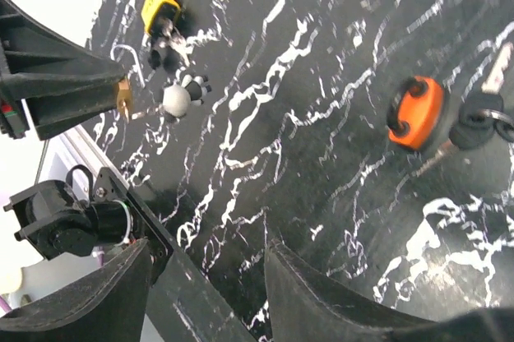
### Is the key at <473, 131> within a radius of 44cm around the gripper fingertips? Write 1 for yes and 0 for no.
1

